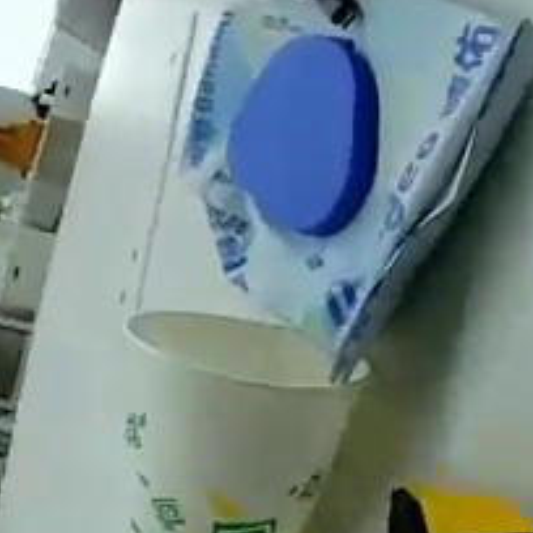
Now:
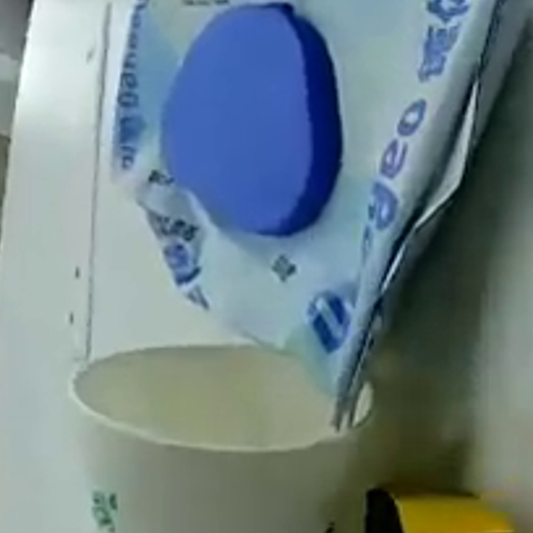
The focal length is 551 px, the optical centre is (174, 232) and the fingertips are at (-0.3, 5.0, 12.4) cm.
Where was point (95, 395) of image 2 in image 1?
[145, 333]
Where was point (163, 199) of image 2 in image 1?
[223, 196]
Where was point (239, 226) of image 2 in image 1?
[284, 224]
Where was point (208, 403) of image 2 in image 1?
[236, 353]
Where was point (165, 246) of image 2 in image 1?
[219, 238]
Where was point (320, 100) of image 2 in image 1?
[363, 124]
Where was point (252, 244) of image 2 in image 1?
[293, 241]
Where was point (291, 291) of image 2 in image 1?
[316, 279]
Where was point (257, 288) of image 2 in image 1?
[290, 277]
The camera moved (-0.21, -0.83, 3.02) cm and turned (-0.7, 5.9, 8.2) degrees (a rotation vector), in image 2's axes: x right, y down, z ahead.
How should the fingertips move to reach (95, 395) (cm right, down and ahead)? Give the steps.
Same point in image 1: (145, 333)
Lens distortion: too large to triangulate
Depth ≈ 13.1 cm
Right of the camera ≈ -2.0 cm
Down from the camera ≈ 4.0 cm
From the fingertips = (right, down, depth) - fingertips = (-2.0, 4.0, 13.1) - (-0.3, 5.0, 12.4) = (-1.7, -1.0, 0.7) cm
Would closing now pinch that exact spot? maybe
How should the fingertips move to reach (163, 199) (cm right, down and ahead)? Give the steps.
Same point in image 1: (223, 196)
Lens distortion: too large to triangulate
Depth ≈ 23.8 cm
Right of the camera = (x - centre x) * depth / focal length = (163 - 174) * 23.8 / 551 = -0.5 cm
Down from the camera = (y - centre y) * depth / focal length = (199 - 232) * 23.8 / 551 = -1.4 cm
From the fingertips = (right, down, depth) - fingertips = (-0.5, -1.4, 23.8) - (-0.3, 5.0, 12.4) = (-0.2, -6.4, 11.4) cm
Would closing now pinch that exact spot? no
